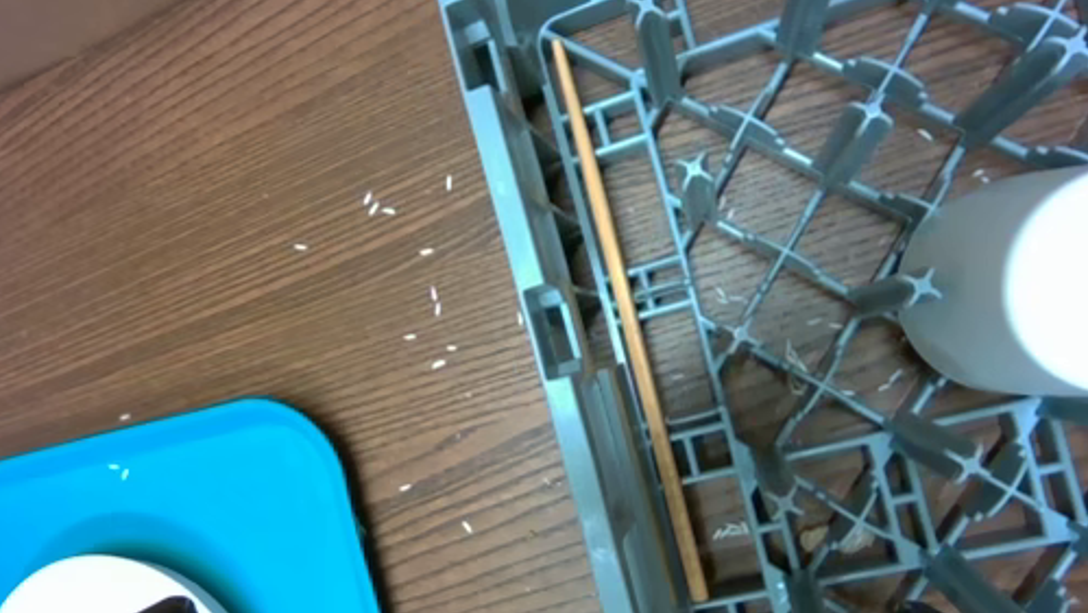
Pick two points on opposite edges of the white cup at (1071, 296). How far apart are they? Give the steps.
True size ≈ 5.7 cm
Edges: (1071, 169), (1071, 395)
Size in pixels = 395 − 169 = 226 px
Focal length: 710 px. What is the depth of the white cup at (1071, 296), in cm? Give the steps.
Depth = focal length × true size ÷ size in pixels = 710 × 5.7 ÷ 226 = 17.9 cm
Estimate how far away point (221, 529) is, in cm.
36.9
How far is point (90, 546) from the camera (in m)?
0.391
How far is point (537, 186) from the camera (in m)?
0.245
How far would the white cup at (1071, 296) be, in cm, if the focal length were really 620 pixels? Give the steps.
Depth = focal length × true size ÷ size in pixels = 620 × 5.7 ÷ 226 = 15.6 cm
